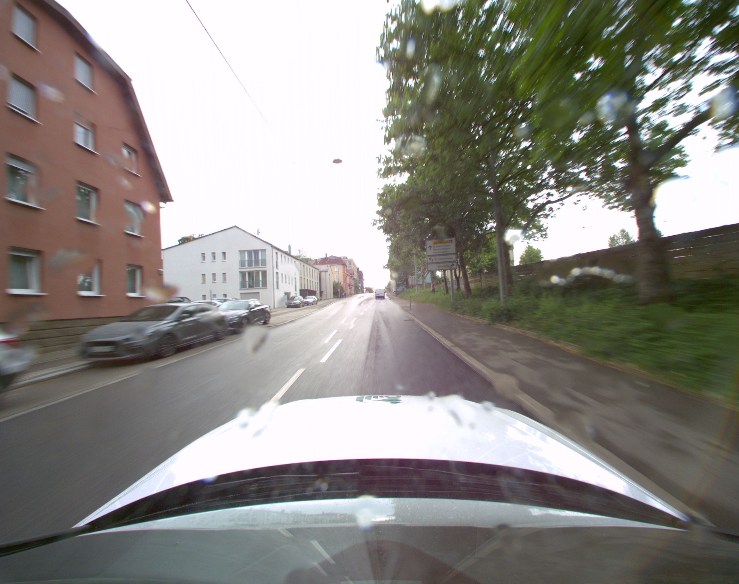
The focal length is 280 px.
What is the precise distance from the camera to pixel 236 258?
36.0 metres

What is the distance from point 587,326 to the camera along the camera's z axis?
626cm

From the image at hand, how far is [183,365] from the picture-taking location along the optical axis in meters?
6.11

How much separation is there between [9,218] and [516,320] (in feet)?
56.4

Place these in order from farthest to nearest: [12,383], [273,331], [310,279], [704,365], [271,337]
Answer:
[310,279] > [273,331] > [271,337] > [12,383] > [704,365]

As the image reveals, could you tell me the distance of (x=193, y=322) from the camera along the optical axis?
27.9 feet

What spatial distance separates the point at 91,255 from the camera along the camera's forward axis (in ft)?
36.8

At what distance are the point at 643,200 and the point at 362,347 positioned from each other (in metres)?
8.05

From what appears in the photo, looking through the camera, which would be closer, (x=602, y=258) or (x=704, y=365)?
(x=704, y=365)

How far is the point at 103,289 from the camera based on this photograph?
1165cm

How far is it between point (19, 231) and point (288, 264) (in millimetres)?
34277

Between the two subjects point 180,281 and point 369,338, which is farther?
point 180,281

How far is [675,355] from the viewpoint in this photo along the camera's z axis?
387 cm

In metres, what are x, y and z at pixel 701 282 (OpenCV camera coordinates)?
(9.21, -0.23, 7.80)

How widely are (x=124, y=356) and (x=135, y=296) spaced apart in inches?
335

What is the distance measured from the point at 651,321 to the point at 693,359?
1330 millimetres

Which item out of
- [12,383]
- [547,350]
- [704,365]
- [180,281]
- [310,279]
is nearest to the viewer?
[704,365]

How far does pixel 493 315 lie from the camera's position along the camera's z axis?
10663mm

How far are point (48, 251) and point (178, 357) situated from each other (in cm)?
757

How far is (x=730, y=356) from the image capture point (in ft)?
11.5

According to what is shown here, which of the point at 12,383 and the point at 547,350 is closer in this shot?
the point at 12,383

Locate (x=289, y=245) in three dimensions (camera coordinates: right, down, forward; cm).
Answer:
(-1763, -918, 5705)

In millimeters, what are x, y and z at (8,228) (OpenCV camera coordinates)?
(-11541, -1920, 8709)
